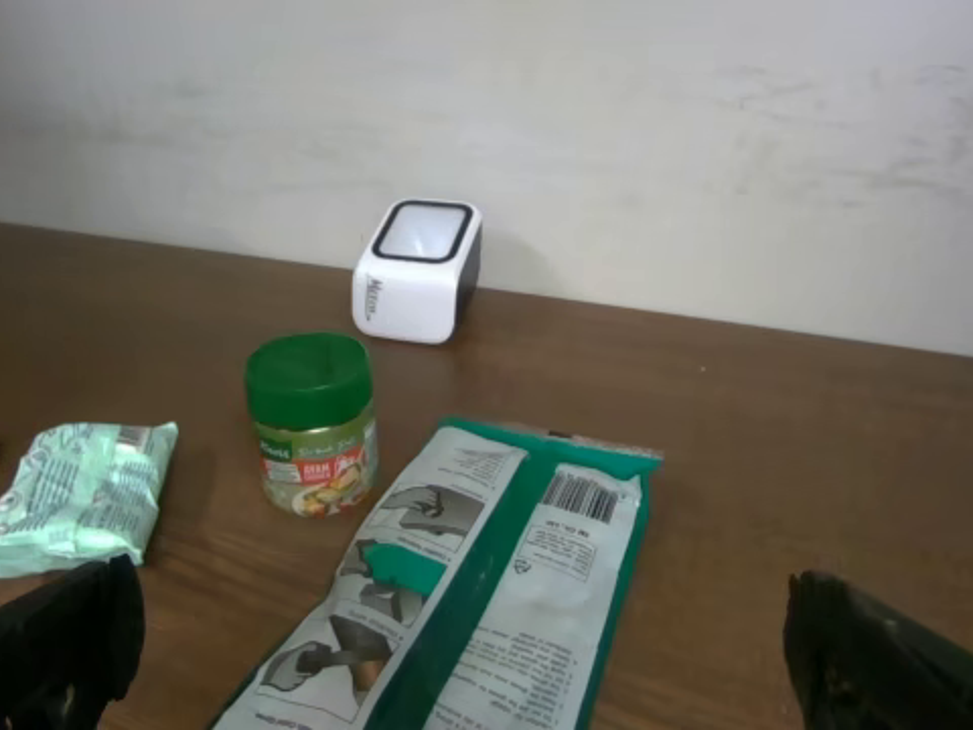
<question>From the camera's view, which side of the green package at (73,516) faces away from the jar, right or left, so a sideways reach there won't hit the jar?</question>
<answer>left</answer>
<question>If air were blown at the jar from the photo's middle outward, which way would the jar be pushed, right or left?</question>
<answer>left</answer>
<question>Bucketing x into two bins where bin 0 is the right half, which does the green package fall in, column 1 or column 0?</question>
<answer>column 1</answer>
